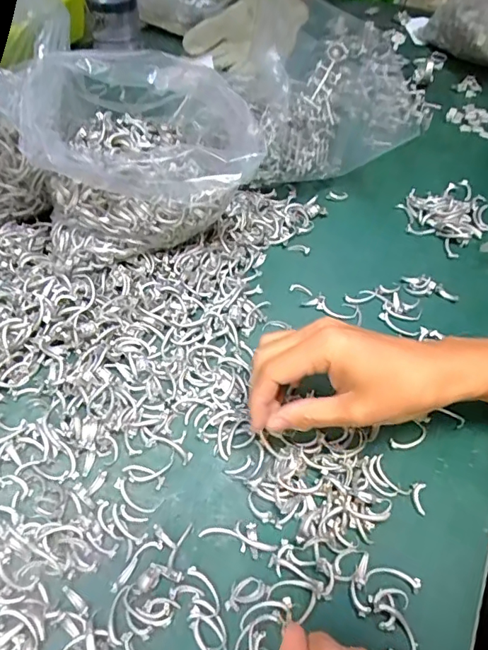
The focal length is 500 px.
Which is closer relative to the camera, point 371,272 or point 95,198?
point 95,198

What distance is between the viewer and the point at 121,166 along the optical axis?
0.372 metres

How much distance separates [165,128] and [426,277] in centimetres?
25.0

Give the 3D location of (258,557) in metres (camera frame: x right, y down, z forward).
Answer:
(0.009, 0.139, 0.299)

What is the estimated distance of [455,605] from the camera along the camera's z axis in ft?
0.948

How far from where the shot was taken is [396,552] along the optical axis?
302 mm

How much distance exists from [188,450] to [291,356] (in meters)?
0.107

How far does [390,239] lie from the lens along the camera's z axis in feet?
1.525

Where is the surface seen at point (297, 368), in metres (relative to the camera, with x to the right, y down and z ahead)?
(0.030, 0.025, 0.283)

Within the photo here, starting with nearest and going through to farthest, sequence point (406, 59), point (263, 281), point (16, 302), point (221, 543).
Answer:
point (221, 543) < point (16, 302) < point (263, 281) < point (406, 59)

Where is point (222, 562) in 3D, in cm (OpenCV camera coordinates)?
(-1.3, 14.2, 29.9)

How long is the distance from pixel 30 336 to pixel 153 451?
0.127m

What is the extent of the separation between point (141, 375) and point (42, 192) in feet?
0.627

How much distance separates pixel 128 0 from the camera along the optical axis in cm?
58.5

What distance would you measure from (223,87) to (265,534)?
300mm

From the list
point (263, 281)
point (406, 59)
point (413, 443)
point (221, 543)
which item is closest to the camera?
point (221, 543)

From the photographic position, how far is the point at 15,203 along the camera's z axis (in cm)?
43.1

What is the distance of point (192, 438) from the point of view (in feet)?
1.124

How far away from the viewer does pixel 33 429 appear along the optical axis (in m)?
0.342

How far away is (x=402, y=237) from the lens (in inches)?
18.36

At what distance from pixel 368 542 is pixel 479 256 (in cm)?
28.1

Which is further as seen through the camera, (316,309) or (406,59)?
(406,59)

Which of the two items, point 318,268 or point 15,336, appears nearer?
point 15,336
